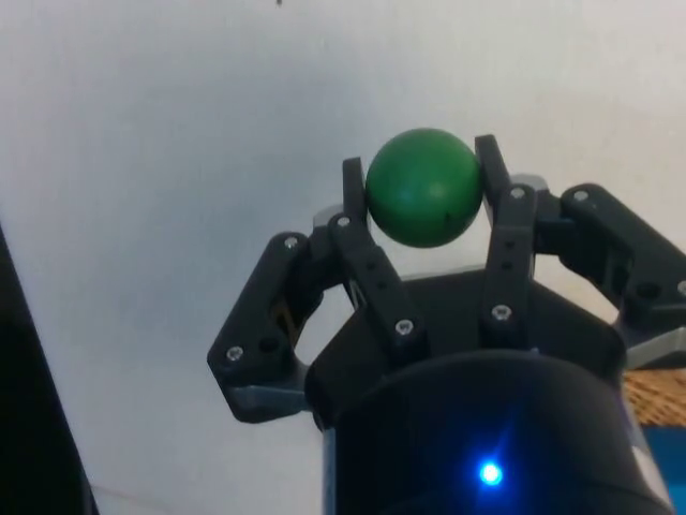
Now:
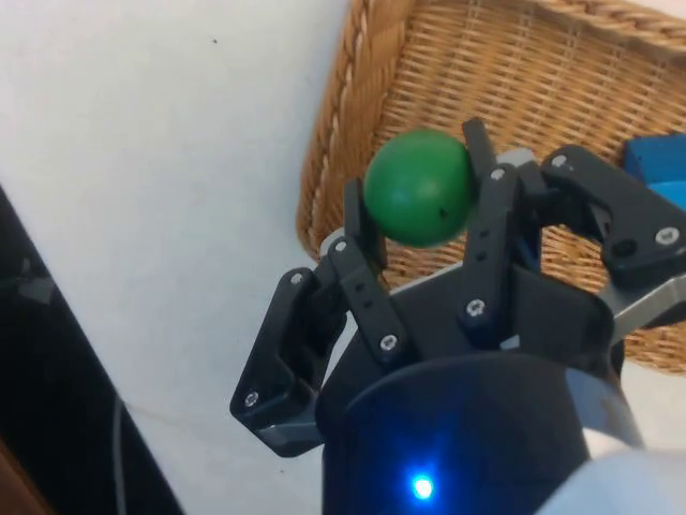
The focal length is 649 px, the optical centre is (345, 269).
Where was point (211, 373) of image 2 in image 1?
out of view
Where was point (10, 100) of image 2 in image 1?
[87, 306]
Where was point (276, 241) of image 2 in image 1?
[303, 437]
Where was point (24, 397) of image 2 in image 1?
out of view
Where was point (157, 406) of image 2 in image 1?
out of view
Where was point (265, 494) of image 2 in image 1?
out of view
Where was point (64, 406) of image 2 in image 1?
out of view
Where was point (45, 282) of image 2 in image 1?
out of view
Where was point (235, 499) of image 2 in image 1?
out of view
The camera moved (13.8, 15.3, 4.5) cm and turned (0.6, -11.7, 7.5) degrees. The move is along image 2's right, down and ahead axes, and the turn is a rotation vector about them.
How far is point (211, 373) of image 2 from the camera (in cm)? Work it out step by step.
In image 1: out of view, so can't triangulate
Depth ≈ 54.9 cm
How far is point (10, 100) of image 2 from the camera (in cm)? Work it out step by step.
In image 1: (87, 306)
Lens distortion: small
With the camera's turn undone = (87, 306) rotated by (-0.6, 11.7, -7.5) degrees = (237, 334)
Disparity in y = 334 - 100 = 234 px
Pixels from centre = 334 - 269 = 65 px
Depth = (focal length × move down - pixels from centre × move ahead) / disparity = (649 × 15.3 - 65 × 4.5) / 234 = (9929.7 - 292.5) / 234 = 9637.2 / 234 = 41.2 cm
